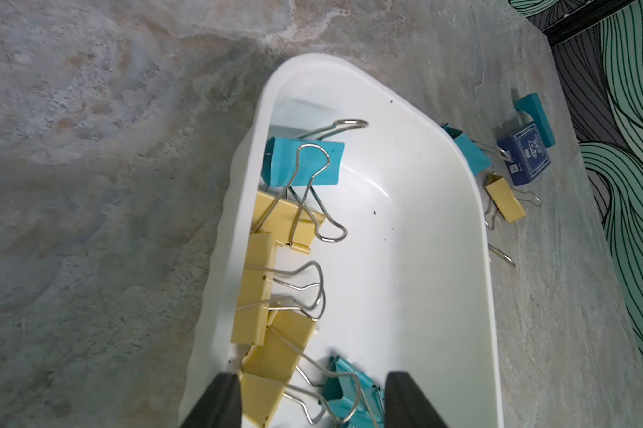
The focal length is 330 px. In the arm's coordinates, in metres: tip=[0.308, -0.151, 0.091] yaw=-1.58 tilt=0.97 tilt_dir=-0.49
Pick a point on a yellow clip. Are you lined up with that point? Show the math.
Yellow clip: at (270, 361)
Going straight down, the gripper lands at: (222, 368)
Gap right in the picture ≈ 0.022 m
Gap up in the picture ≈ 0.002 m
Picture right, in the arm's axes = (cos(yaw), sin(yaw)) = (cos(-1.58), sin(-1.58)) = (-0.009, -1.000)
Picture up, in the arm's axes = (-sin(yaw), cos(yaw)) = (1.000, -0.009)
Move = gap right × picture right + gap up × picture up = 0.022 × (-0.009, -1.000) + 0.002 × (1.000, -0.009) = (0.002, -0.022) m
Goal = tip + move = (0.308, -0.151) + (0.002, -0.022) = (0.310, -0.173) m
Distance to move = √(0.002² + (-0.022)²) = 0.022 m
Lined up (within 0.02 m)? 0.022 ≥ 0.02, so no
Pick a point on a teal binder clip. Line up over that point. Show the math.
Teal binder clip: at (341, 393)
Going straight down, the gripper lands at: (222, 368)
Gap right in the picture ≈ 0.066 m
Gap up in the picture ≈ -0.015 m
Picture right, in the arm's axes = (cos(yaw), sin(yaw)) = (cos(-1.58), sin(-1.58)) = (-0.009, -1.000)
Picture up, in the arm's axes = (-sin(yaw), cos(yaw)) = (1.000, -0.009)
Move = gap right × picture right + gap up × picture up = 0.066 × (-0.009, -1.000) + (-0.015) × (1.000, -0.009) = (-0.016, -0.066) m
Goal = tip + move = (0.308, -0.151) + (-0.016, -0.066) = (0.292, -0.217) m
Distance to move = √((-0.016)² + (-0.066)²) = 0.068 m
Lined up before the move (within 0.02 m)? 0.068 ≥ 0.02, so no
